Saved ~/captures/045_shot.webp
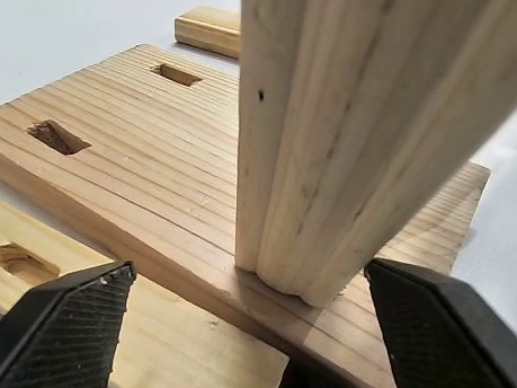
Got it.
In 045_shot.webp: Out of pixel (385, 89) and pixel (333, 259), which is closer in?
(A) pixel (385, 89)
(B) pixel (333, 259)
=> A
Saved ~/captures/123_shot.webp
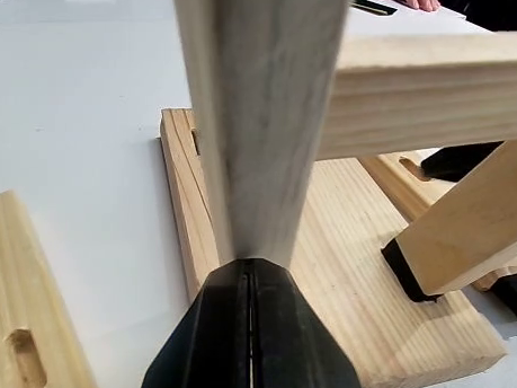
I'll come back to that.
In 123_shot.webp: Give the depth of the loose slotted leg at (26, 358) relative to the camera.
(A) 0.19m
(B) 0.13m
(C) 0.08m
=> B
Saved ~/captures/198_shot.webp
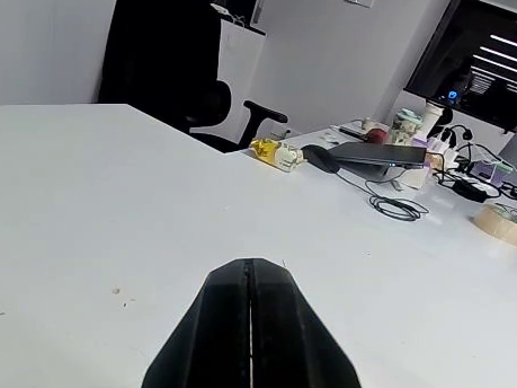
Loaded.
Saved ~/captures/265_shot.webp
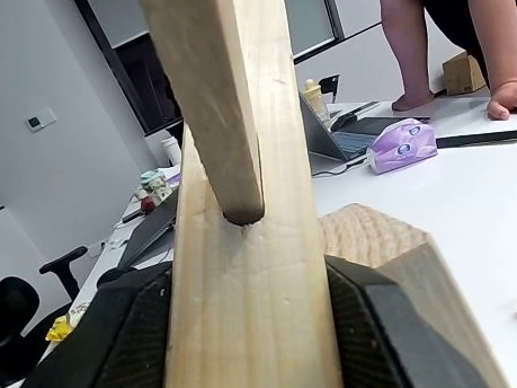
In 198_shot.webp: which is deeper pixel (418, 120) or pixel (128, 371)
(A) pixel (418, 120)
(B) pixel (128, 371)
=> A
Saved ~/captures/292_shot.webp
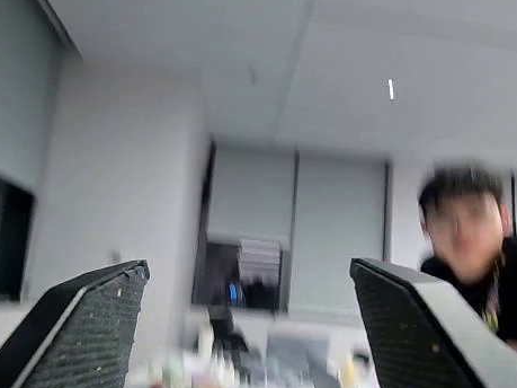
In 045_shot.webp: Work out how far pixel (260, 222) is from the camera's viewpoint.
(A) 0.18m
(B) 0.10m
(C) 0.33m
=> B
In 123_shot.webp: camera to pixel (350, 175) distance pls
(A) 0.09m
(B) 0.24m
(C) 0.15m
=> B
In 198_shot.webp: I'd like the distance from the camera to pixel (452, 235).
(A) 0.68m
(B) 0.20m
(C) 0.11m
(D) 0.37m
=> A
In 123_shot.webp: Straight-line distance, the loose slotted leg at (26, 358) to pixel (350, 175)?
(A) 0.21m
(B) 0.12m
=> A
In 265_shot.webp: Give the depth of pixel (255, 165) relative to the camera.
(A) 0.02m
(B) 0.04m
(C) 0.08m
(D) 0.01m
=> C
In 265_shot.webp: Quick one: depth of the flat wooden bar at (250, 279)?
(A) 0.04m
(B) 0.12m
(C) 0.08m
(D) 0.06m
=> C
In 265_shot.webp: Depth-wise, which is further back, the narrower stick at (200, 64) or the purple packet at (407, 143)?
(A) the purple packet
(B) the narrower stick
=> A
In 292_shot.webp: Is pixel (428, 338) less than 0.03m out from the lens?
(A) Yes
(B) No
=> B
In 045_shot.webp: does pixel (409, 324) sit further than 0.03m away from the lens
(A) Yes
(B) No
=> A
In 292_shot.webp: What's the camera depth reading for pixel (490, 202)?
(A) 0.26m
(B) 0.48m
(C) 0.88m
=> C
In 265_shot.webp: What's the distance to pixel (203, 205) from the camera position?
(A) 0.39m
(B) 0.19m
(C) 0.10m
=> C
